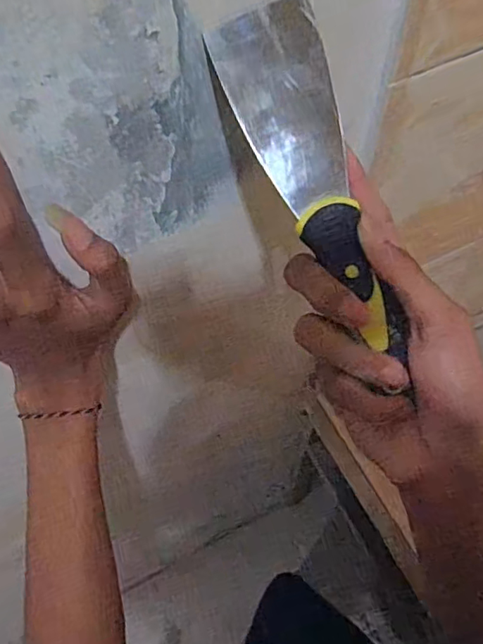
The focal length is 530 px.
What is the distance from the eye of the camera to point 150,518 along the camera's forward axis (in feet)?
3.58

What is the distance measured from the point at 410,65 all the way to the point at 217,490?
968 mm

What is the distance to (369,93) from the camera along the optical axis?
0.32m

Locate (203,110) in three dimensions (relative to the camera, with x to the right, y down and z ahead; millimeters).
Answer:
(-20, -109, 281)

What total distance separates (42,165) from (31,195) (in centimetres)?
1.9

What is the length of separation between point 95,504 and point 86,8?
0.30 m

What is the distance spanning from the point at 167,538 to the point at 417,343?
97.2cm

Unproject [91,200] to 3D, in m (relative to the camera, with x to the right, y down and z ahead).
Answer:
(-0.082, -0.066, 0.292)

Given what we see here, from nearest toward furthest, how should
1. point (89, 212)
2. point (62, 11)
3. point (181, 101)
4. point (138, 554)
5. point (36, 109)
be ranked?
1. point (62, 11)
2. point (36, 109)
3. point (181, 101)
4. point (89, 212)
5. point (138, 554)

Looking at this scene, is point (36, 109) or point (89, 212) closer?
point (36, 109)

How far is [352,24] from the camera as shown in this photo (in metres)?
0.28

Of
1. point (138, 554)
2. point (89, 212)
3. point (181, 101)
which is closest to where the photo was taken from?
point (181, 101)

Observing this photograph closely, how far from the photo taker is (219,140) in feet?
0.99

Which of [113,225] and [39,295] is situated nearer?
[39,295]

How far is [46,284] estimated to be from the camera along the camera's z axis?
283 millimetres

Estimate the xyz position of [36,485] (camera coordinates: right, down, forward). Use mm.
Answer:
(-139, 111, 354)

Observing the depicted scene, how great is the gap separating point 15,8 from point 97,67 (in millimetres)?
40

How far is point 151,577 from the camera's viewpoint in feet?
3.47

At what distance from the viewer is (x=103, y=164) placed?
0.28m

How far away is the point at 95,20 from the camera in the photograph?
220mm

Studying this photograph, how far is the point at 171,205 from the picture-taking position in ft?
1.07

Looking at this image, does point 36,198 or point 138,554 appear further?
point 138,554

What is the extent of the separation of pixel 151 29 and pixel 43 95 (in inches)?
2.15
